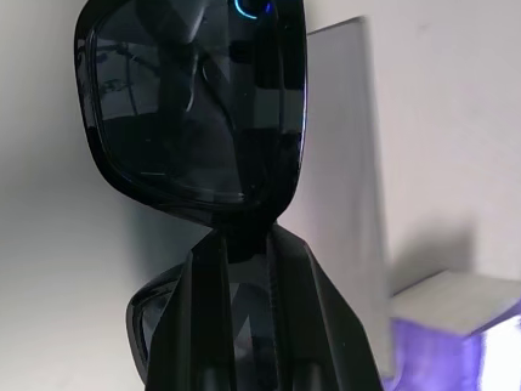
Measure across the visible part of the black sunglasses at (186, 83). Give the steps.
Real size ≈ 6.0 cm
Opposite edges: (78, 93), (306, 73)
Size in the image = √((306 − 78)² + (93 − 73)²) = 229 px
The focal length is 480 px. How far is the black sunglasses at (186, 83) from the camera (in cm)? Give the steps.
Depth = focal length × real size / size in the image = 480 × 6.0 / 229 = 12.6 cm
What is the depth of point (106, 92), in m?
0.125
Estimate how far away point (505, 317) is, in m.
0.257
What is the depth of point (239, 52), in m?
0.116
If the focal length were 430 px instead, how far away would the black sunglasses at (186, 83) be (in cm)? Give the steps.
Depth = focal length × real size / size in the image = 430 × 6.0 / 229 = 11.3 cm
